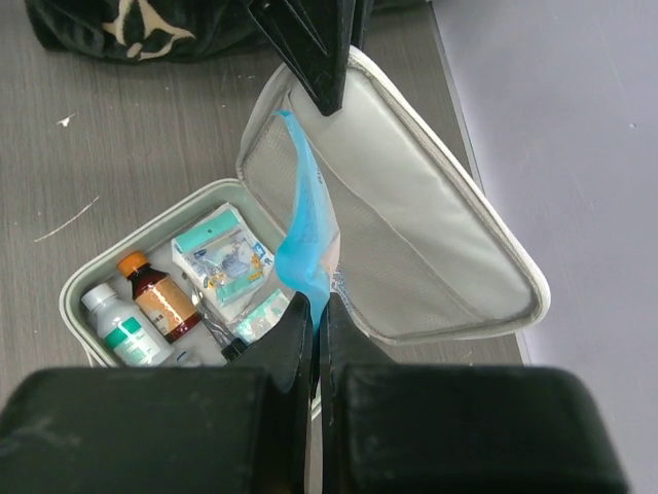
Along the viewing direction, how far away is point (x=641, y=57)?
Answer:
around 19.0 in
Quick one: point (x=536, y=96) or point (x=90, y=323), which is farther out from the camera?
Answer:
point (x=536, y=96)
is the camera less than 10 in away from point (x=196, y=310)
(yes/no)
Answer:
no
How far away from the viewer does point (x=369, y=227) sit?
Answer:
around 12.9 in
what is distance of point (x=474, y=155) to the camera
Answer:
around 28.1 in
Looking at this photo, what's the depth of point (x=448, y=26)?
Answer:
around 29.3 in
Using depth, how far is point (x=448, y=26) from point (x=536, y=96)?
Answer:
around 9.7 in
